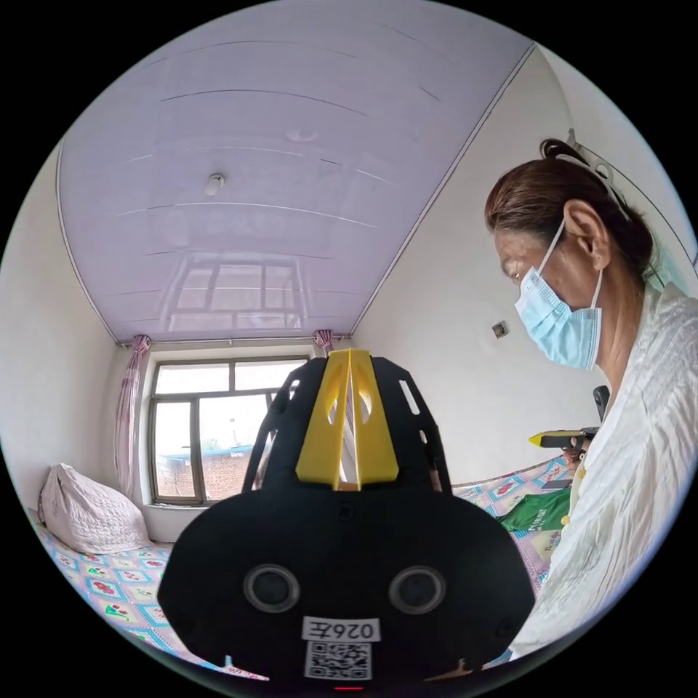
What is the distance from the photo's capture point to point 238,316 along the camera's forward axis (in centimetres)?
226.2

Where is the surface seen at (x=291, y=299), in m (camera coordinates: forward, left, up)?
(2.369, 0.730, 0.662)

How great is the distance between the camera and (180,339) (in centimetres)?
216.1

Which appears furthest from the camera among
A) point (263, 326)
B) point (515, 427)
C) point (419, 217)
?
point (263, 326)

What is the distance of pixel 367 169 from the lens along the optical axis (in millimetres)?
1176

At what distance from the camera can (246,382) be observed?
2.567 meters

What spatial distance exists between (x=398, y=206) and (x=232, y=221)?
1.509m

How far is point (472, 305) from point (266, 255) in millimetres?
1911

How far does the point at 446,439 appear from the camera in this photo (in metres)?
1.710

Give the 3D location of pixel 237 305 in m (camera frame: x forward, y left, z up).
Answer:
(2.107, 1.322, 0.571)

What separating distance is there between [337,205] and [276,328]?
5.926 ft

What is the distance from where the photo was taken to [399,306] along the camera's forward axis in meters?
2.414

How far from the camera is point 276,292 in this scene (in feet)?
7.161

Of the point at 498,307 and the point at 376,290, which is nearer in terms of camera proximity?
the point at 498,307

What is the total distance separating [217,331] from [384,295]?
227.7cm

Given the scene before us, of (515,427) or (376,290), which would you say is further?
(376,290)

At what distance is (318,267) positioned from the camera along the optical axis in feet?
6.792

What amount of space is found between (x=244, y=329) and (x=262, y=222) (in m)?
1.512

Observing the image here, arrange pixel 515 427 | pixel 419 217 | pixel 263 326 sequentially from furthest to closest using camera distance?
pixel 263 326 → pixel 419 217 → pixel 515 427

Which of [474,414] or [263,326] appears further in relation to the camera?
[263,326]

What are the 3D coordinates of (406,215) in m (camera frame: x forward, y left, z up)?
(1.765, -0.547, 1.413)

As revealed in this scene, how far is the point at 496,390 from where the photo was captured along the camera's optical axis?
4.360 feet

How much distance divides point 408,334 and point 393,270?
0.864m
